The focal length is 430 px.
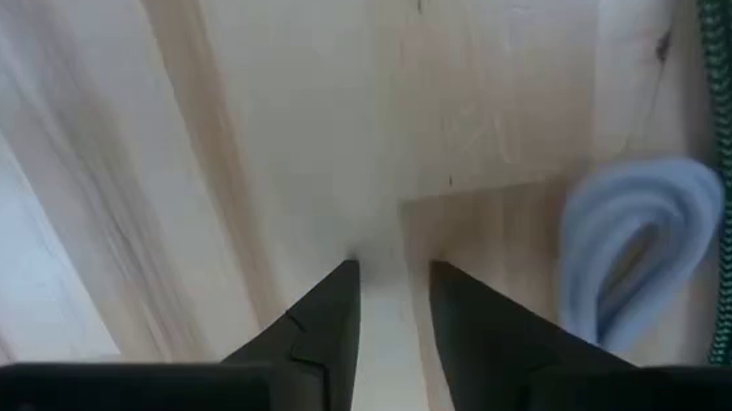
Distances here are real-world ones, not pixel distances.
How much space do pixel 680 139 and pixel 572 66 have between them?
0.03 m

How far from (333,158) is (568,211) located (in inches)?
2.00

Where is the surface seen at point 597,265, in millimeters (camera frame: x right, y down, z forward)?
(50, 13, 95)

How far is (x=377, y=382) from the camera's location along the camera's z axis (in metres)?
0.12

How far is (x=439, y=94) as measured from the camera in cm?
8.4

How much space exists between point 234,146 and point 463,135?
0.05 metres

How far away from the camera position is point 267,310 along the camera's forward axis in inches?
4.24

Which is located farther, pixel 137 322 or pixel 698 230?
pixel 137 322

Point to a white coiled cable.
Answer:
(633, 260)

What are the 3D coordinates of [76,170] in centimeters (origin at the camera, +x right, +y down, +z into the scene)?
(-6.3, -0.8, 9.2)

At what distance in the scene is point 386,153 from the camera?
0.09 m

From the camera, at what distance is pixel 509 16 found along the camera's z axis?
7.7 cm

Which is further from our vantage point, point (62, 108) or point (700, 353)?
point (700, 353)

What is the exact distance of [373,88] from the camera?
0.273ft

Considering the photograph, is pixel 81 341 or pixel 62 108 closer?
pixel 62 108

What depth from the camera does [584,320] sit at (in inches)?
3.92

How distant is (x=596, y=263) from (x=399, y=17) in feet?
0.22

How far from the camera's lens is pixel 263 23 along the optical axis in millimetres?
78
